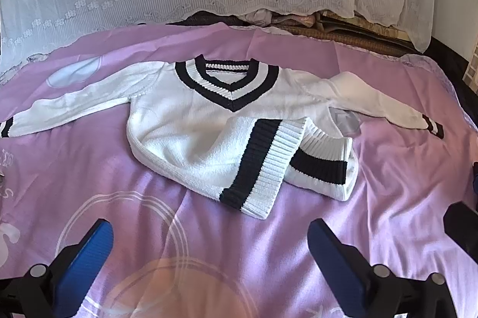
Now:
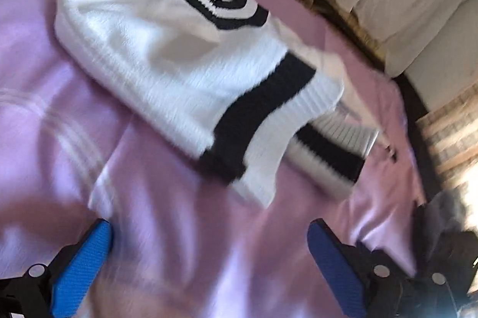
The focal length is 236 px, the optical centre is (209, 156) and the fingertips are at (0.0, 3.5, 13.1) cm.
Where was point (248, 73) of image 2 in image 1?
[235, 147]
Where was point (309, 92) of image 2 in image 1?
[279, 139]
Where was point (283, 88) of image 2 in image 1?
[262, 146]
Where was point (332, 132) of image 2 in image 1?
[320, 153]
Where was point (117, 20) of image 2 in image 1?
[164, 140]
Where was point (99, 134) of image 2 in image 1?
[171, 202]
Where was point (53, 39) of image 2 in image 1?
[135, 160]
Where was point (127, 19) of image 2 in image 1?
[170, 137]
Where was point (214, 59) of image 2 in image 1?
[215, 146]
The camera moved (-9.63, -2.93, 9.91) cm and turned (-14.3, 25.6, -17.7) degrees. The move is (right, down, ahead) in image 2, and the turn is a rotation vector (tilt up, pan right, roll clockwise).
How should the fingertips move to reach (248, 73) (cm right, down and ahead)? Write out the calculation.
Same point in image 1: (235, 147)
Lens distortion: small
Without the rotation = (235, 147) rotated by (14.3, -25.6, 17.7) degrees = (138, 76)
Shift in x = 138 - 248 = -110 px
Pixels from centre = 138 - 209 = -71 px
Depth = (focal length * move right - pixels from centre * move ahead) / shift = (236 * (-9.63) - (-71) * 9.91) / (-110) = (-2272.68 - (-703.61)) / (-110) = -1569.07 / (-110) = 14.3 cm
Right of the camera ≈ 2.5 cm
Down from the camera ≈ -5.3 cm
Offset = (right, down, depth) - fingertips = (2.5, -5.3, 14.3) - (0.0, 3.5, 13.1) = (2.5, -8.8, 1.2) cm
Between the fingers? no
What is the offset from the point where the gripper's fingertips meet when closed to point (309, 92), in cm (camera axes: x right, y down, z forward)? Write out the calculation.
Same point in image 1: (279, 139)
Lens distortion: large, but it mostly cancels out here
Without the rotation = (279, 139) rotated by (14.3, -25.6, 17.7) degrees = (184, 85)
Shift in x = 184 - 309 = -125 px
Pixels from centre = 184 - 209 = -25 px
Depth = (focal length * move right - pixels from centre * move ahead) / shift = (236 * (-9.63) - (-25) * 9.91) / (-125) = (-2272.68 - (-247.75)) / (-125) = -2024.93 / (-125) = 16.2 cm
Right of the camera ≈ 7.5 cm
Down from the camera ≈ -4.8 cm
Offset = (right, down, depth) - fingertips = (7.5, -4.8, 16.2) - (0.0, 3.5, 13.1) = (7.5, -8.3, 3.1) cm
Between the fingers? no
